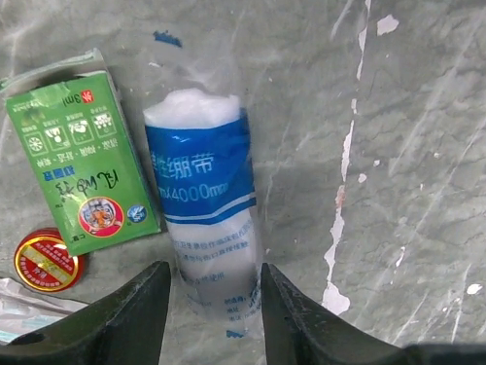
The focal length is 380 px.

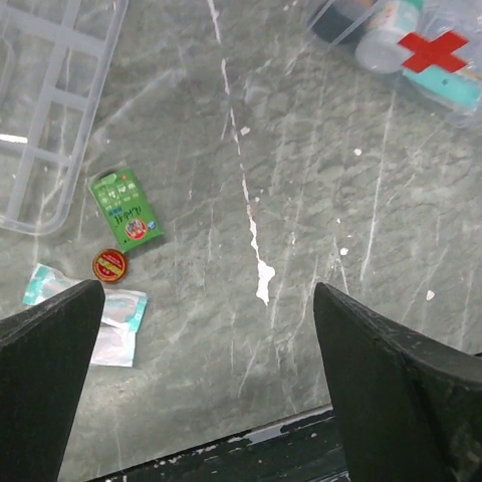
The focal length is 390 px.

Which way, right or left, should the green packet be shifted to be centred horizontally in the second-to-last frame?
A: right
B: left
A: right

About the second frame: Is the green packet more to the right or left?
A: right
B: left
B: left

